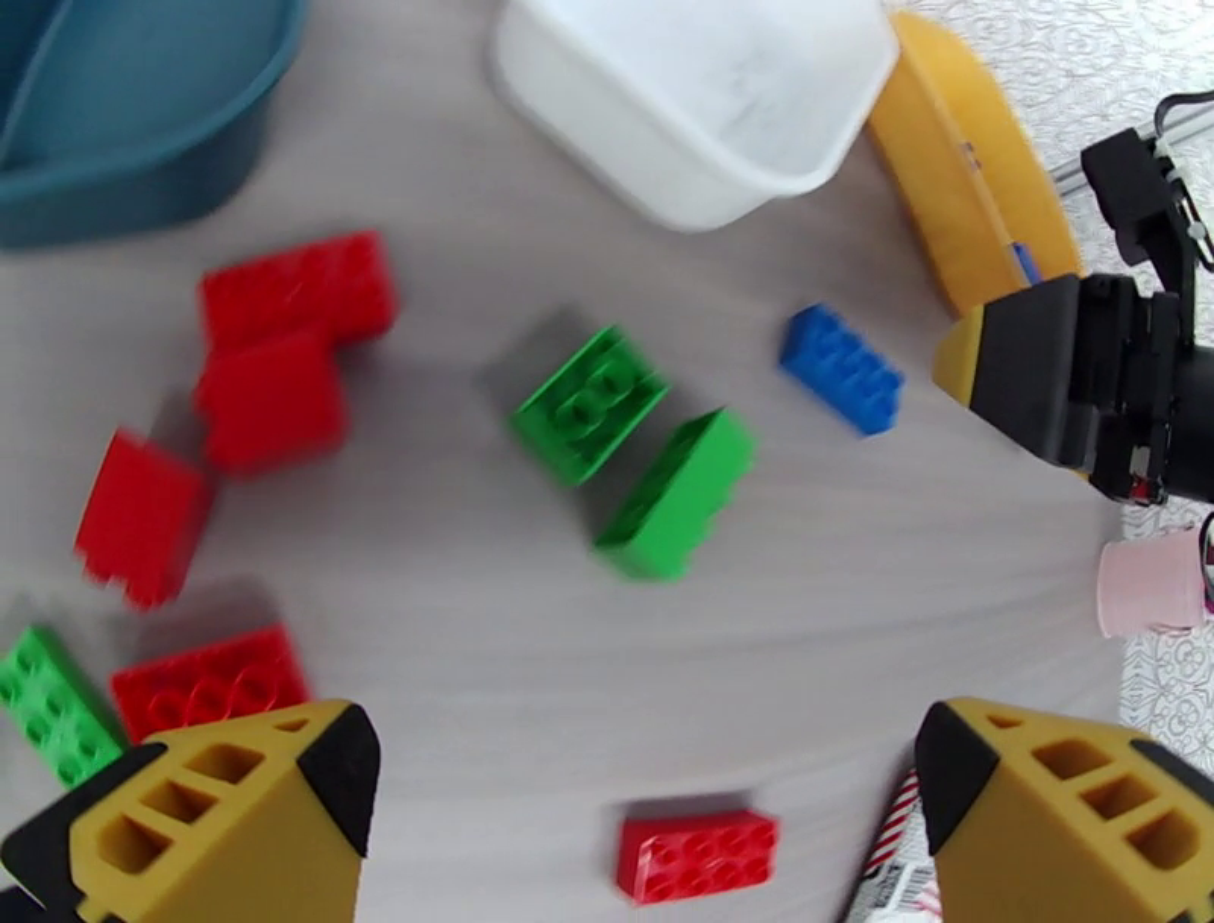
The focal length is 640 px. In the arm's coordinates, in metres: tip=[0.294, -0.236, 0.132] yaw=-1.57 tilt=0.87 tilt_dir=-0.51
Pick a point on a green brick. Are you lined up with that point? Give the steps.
Green brick: at (575, 421)
Spot straight below the gripper: (444, 676)
Error right in the picture ≈ 0.035 m
Error up in the picture ≈ 0.086 m
Picture right, in the arm's axes = (cos(yaw), sin(yaw)) = (cos(-1.57), sin(-1.57)) = (0.001, -1.000)
Picture up, in the arm's axes = (-sin(yaw), cos(yaw)) = (1.000, 0.001)
Move = error right × picture right + error up × picture up = 0.035 × (0.001, -1.000) + 0.086 × (1.000, 0.001) = (0.086, -0.035) m
Goal = tip + move = (0.294, -0.236) + (0.086, -0.035) = (0.380, -0.271) m
Distance to move = √(0.086² + (-0.035)²) = 0.093 m
Lined up (within 0.02 m)? 0.093 ≥ 0.02, so no
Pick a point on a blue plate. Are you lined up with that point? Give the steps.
Blue plate: at (144, 97)
Spot straight below the gripper: (444, 676)
Error right in the picture ≈ -0.157 m
Error up in the picture ≈ 0.201 m
Picture right, in the arm's axes = (cos(yaw), sin(yaw)) = (cos(-1.57), sin(-1.57)) = (0.001, -1.000)
Picture up, in the arm's axes = (-sin(yaw), cos(yaw)) = (1.000, 0.001)
Move = error right × picture right + error up × picture up = -0.157 × (0.001, -1.000) + 0.201 × (1.000, 0.001) = (0.201, 0.157) m
Goal = tip + move = (0.294, -0.236) + (0.201, 0.157) = (0.495, -0.079) m
Distance to move = √(0.201² + 0.157²) = 0.255 m
Lined up (within 0.02 m)? 0.255 ≥ 0.02, so no
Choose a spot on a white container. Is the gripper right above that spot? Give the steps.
White container: at (710, 107)
Spot straight below the gripper: (444, 676)
Error right in the picture ≈ 0.111 m
Error up in the picture ≈ 0.274 m
Picture right, in the arm's axes = (cos(yaw), sin(yaw)) = (cos(-1.57), sin(-1.57)) = (0.001, -1.000)
Picture up, in the arm's axes = (-sin(yaw), cos(yaw)) = (1.000, 0.001)
Move = error right × picture right + error up × picture up = 0.111 × (0.001, -1.000) + 0.274 × (1.000, 0.001) = (0.274, -0.111) m
Goal = tip + move = (0.294, -0.236) + (0.274, -0.111) = (0.568, -0.347) m
Distance to move = √(0.274² + (-0.111)²) = 0.296 m
Lined up (within 0.02 m)? 0.296 ≥ 0.02, so no
